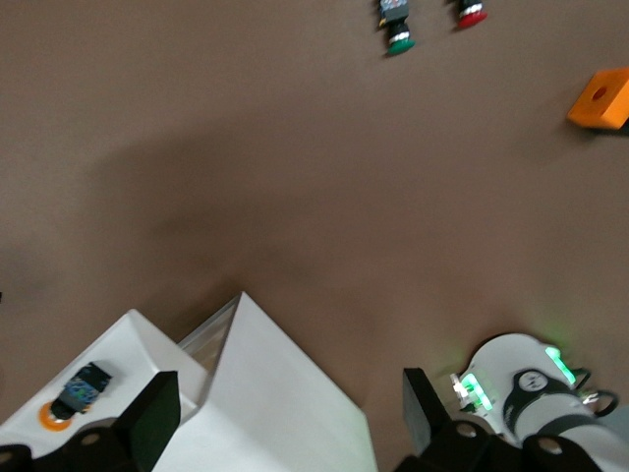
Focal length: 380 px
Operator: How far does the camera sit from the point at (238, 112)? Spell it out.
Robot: fifty-seven centimetres
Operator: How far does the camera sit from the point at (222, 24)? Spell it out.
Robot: fifty-three centimetres
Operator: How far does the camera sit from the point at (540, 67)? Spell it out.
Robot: fifty-six centimetres
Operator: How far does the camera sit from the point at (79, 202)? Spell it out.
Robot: sixty-one centimetres
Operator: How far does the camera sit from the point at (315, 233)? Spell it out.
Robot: sixty-four centimetres
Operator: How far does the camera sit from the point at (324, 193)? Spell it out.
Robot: sixty-one centimetres
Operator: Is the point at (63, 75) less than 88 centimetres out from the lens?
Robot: yes
